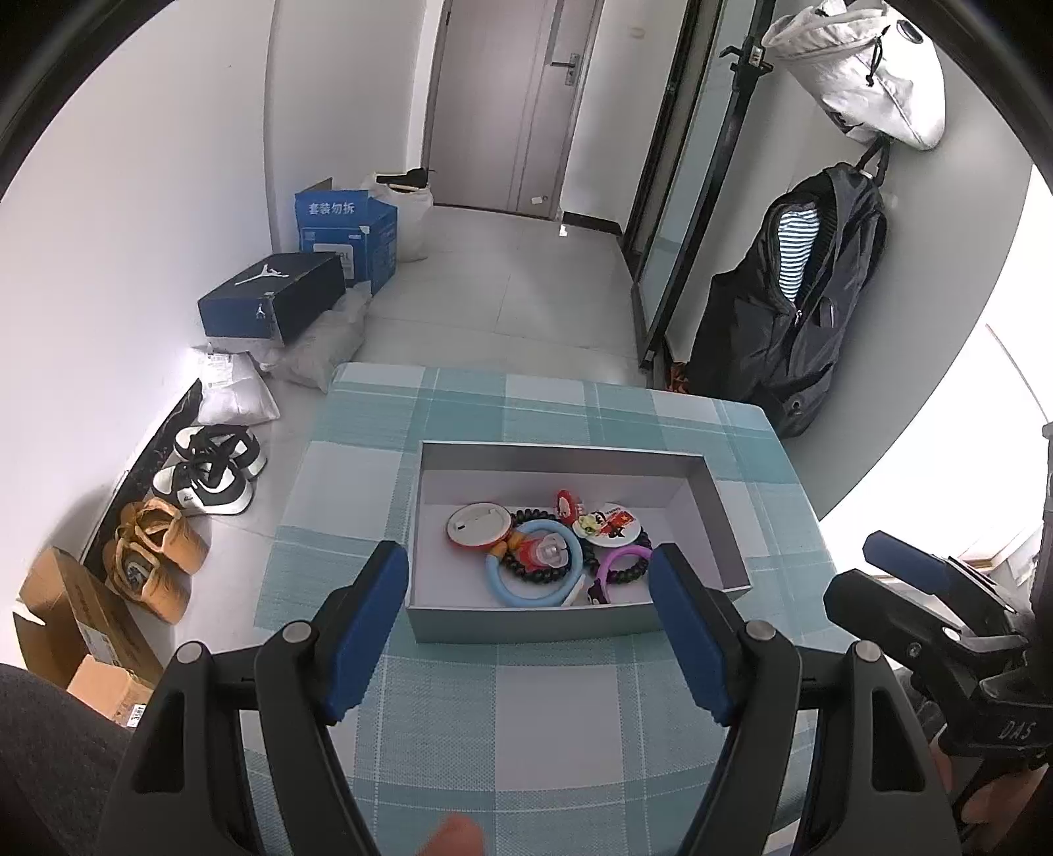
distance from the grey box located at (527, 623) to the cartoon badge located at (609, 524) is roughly 10.1 centimeters
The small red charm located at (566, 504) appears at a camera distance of 25.6 centimeters.
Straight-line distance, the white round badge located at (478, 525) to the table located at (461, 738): 12.9 centimeters.
